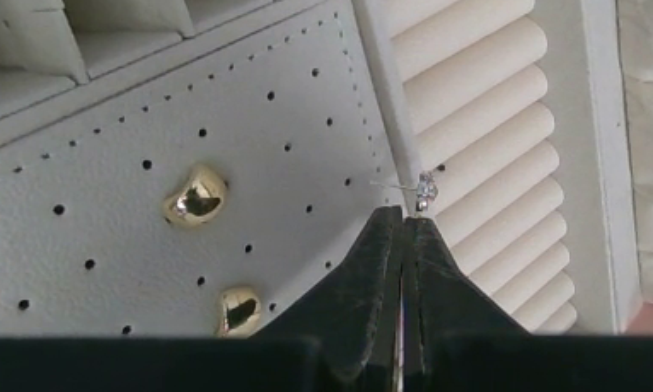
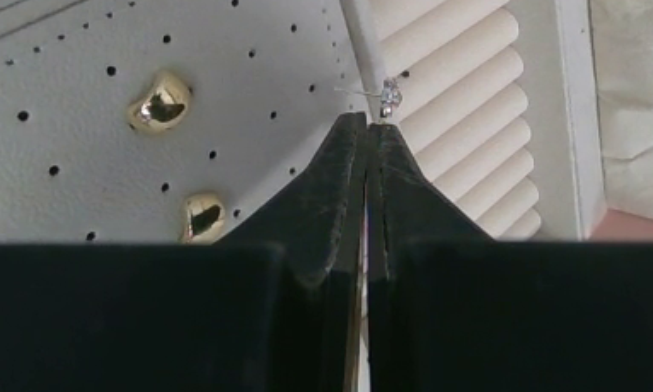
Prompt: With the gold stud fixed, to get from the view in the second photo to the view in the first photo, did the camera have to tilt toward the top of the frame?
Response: Yes.

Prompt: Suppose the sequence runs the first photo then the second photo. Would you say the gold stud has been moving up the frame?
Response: Yes.

